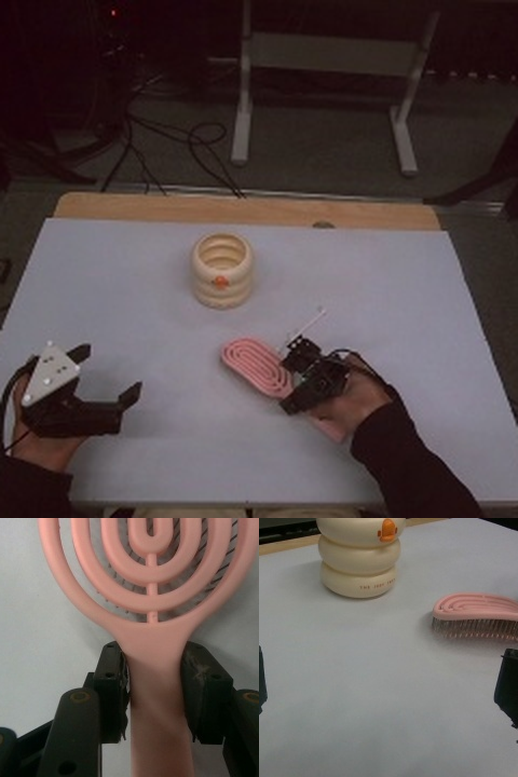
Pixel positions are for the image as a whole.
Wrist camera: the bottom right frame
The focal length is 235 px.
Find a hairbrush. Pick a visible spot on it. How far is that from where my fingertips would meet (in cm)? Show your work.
Where the fingertips would meet: at (379, 651), depth ≈ 11.2 cm
Hairbrush: at (487, 615), depth ≈ 22.8 cm
Ahead = object depth − fingertip depth = 22.8 − 11.2 = 11.6 cm
Right of the fingertips ≈ 11.6 cm
Down from the fingertips ≈ -3.4 cm
Distance = √(ahead² + right² + down²) = √(11.6² + 11.6² + (-3.4)²) = 16.8 cm
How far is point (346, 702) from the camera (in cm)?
19.2
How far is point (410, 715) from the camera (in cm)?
18.7
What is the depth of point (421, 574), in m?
0.358
